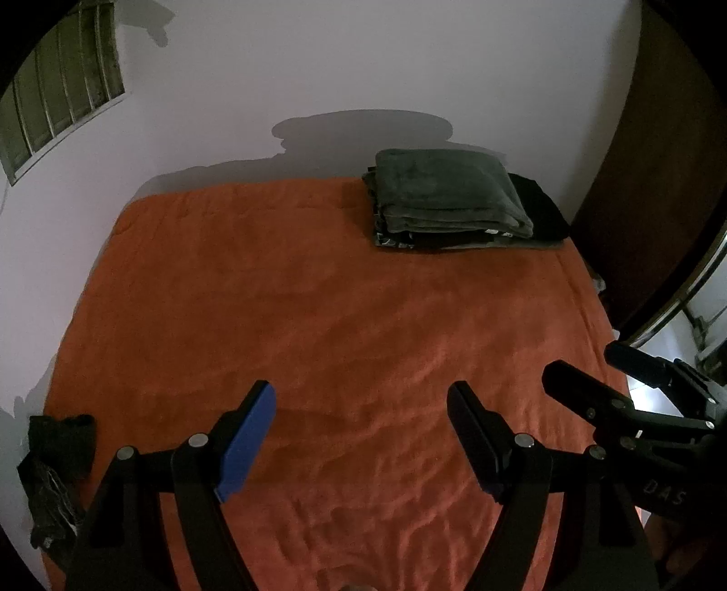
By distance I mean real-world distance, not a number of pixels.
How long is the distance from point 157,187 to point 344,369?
1.100 m

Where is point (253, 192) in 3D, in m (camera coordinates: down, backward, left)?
(-0.323, -0.683, 0.304)

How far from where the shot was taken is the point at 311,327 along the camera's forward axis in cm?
48.5

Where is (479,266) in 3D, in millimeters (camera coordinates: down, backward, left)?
(-95, -573, -254)

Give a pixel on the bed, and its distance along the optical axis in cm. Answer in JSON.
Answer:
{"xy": [296, 296], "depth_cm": 51.9}

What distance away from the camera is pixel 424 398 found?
0.428m

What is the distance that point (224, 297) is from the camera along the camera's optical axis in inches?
20.12

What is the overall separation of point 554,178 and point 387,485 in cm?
123.1

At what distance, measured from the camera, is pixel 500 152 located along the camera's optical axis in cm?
82.0

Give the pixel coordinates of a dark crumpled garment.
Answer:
(54, 468)

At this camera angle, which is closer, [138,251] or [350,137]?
[138,251]

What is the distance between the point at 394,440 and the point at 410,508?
115 millimetres

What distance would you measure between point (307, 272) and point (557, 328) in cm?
55.1

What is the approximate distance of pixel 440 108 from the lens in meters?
0.707

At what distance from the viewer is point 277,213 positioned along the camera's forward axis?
0.637m

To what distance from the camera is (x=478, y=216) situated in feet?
1.685

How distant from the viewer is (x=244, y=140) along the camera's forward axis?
77.0cm

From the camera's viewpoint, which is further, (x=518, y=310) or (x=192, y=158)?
(x=192, y=158)

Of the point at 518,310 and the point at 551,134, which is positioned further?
the point at 551,134
